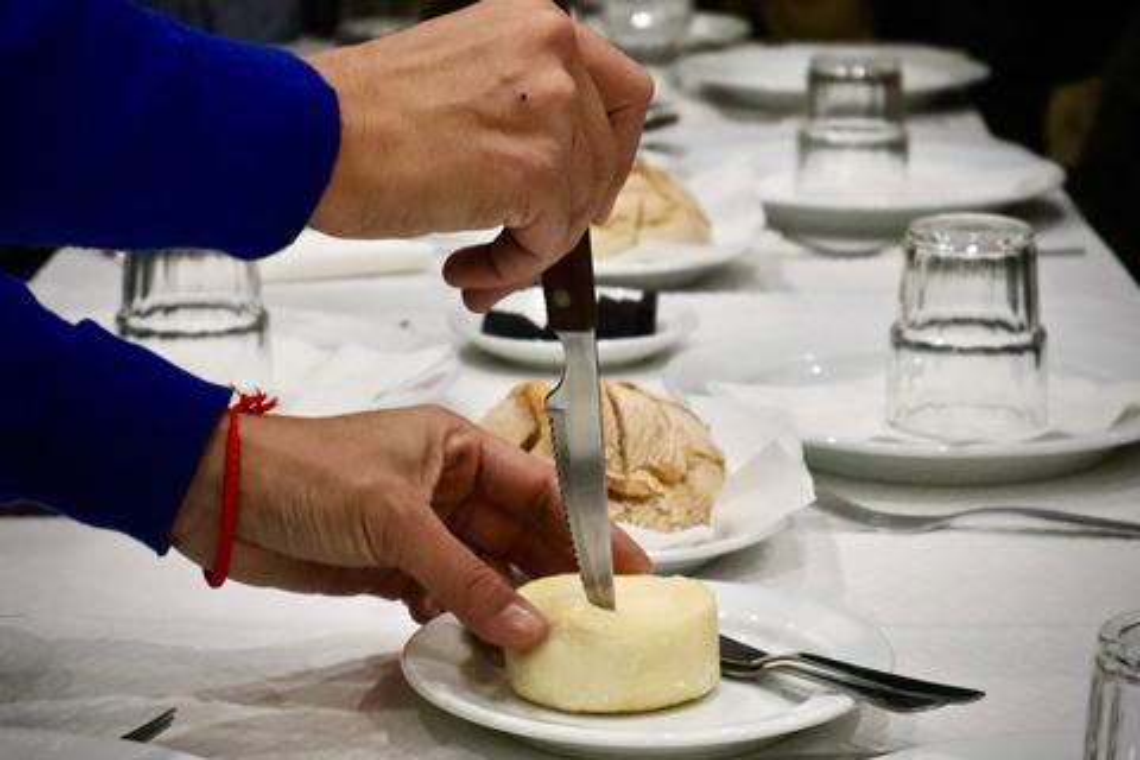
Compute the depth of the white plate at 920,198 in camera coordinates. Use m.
1.776 metres
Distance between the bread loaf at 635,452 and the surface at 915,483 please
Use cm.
15.7 centimetres
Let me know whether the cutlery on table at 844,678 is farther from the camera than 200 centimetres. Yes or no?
no
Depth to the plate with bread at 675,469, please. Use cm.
115.1 centimetres
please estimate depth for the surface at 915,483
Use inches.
48.6 inches
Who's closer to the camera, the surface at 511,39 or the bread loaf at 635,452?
the surface at 511,39
